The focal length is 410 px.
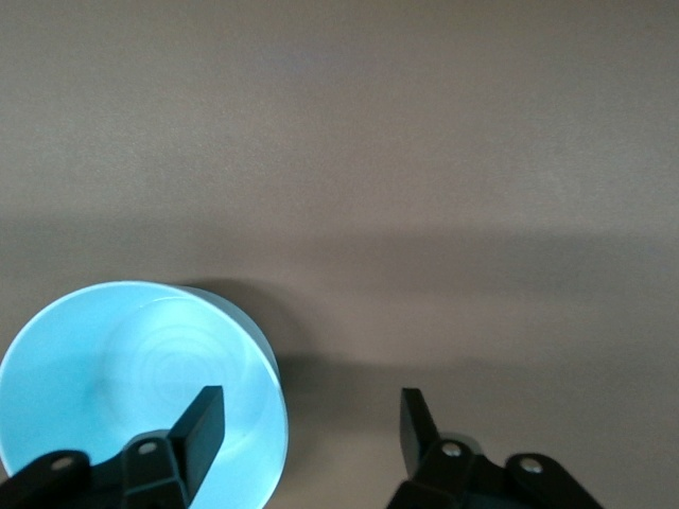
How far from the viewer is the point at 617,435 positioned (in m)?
0.208

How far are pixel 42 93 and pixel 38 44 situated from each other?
22mm

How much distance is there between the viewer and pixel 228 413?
208mm

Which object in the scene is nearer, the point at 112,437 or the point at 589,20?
the point at 589,20

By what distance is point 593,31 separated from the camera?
0.184 meters

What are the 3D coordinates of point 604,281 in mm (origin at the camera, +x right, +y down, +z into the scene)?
(127, 12, 198)

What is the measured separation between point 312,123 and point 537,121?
4.11 inches

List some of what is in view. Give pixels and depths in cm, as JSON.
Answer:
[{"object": "blue bowl", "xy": [127, 382], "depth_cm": 20.7}]

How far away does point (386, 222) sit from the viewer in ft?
0.645

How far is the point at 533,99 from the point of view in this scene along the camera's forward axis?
18.8 centimetres

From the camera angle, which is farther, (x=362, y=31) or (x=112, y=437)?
(x=112, y=437)

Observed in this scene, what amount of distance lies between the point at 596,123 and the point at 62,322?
253 millimetres

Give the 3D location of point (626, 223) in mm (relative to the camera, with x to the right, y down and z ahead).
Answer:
(136, -16, 194)

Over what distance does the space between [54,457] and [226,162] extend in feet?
0.435

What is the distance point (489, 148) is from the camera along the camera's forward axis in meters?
0.191

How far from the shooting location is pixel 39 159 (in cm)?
19.5

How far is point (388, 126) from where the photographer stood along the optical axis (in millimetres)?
191
